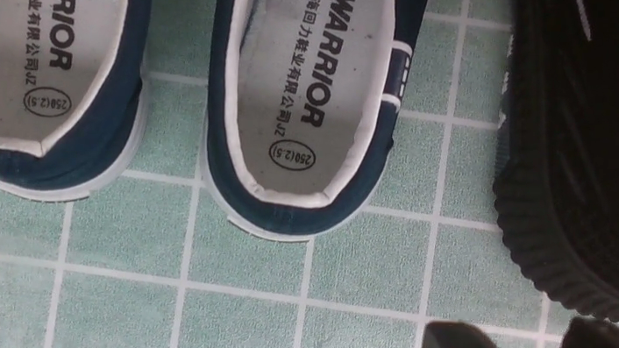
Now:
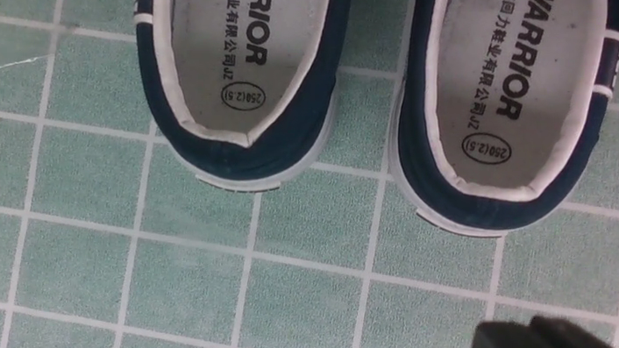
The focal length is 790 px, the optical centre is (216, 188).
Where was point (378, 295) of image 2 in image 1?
[193, 304]
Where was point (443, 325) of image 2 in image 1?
[257, 330]
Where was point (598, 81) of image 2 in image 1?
[386, 90]
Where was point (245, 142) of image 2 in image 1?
[39, 151]
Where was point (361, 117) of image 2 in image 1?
[174, 124]
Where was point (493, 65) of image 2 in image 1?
[297, 73]
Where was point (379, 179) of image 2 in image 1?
[193, 186]
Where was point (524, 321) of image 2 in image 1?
[333, 323]
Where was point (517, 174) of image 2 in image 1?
[318, 180]
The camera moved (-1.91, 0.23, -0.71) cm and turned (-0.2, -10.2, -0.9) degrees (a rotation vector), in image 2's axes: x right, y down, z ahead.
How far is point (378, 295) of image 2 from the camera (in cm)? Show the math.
Match in image 1: (193, 304)
Lens distortion: small
Without the rotation = (193, 304) rotated by (0.2, 10.2, 0.9) degrees = (333, 303)
Disparity in x = 333 - 378 = -45 px
Pixels from centre = 333 - 216 = 117 px
Depth = (focal length * move right - pixels from centre * move ahead) / disparity = (790 * (-1.91) - 117 * (-0.71)) / (-45) = (-1508.9 - (-83.07)) / (-45) = -1425.83 / (-45) = 31.7 cm
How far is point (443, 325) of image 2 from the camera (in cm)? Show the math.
Match in image 1: (257, 330)
Lens distortion: small
Without the rotation = (257, 330) rotated by (0.2, 10.2, 0.9) degrees = (398, 332)
Disparity in x = 398 - 443 = -45 px
Pixels from centre = 398 - 216 = 182 px
Depth = (focal length * move right - pixels from centre * move ahead) / disparity = (790 * (-1.91) - 182 * (-0.71)) / (-45) = (-1508.9 - (-129.22)) / (-45) = -1379.68 / (-45) = 30.7 cm
